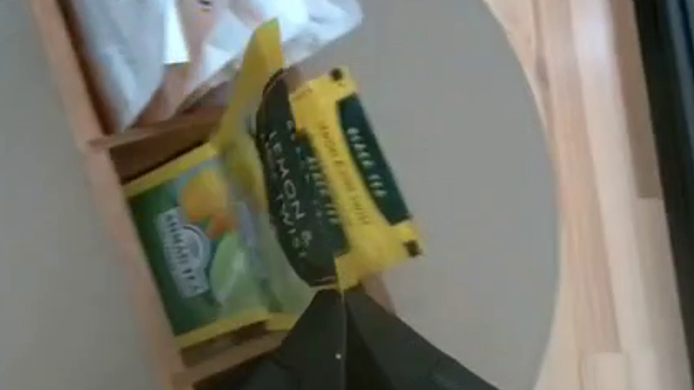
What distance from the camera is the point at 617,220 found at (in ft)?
0.929

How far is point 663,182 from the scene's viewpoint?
29.8 centimetres

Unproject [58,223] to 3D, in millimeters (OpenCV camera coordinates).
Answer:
(-111, 11, 196)

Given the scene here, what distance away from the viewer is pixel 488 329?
24.4 cm

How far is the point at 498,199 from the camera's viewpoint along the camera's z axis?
0.862 feet

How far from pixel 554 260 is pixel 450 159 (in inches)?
2.72

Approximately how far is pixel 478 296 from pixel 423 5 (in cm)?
14.5

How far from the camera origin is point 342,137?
171mm

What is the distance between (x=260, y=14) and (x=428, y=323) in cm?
14.6

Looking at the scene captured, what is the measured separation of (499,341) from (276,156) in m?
0.158

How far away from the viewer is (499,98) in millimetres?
278

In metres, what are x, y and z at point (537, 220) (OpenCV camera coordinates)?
(0.090, 0.013, 0.267)

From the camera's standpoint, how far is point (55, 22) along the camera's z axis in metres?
0.167

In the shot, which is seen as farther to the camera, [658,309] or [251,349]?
[658,309]

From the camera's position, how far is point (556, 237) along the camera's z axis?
26.8cm

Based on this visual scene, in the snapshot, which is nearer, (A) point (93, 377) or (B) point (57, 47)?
(B) point (57, 47)

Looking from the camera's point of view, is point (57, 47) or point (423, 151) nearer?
point (57, 47)

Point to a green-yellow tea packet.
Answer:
[321, 171]
